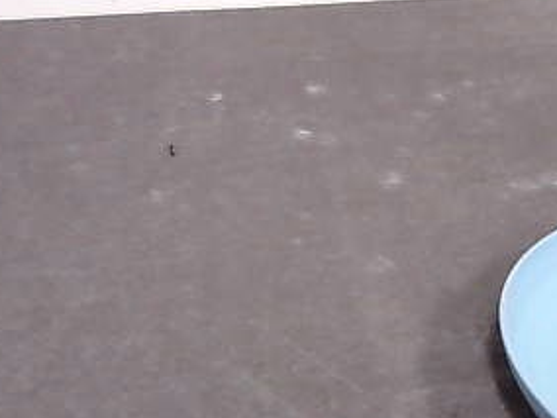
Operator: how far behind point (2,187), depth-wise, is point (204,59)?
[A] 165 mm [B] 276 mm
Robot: A
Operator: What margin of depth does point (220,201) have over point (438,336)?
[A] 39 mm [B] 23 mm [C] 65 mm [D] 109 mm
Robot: D
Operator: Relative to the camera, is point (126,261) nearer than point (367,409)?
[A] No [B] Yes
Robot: A
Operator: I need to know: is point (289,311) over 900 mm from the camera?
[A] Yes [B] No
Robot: B
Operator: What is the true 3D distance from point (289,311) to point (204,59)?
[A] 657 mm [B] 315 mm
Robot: B
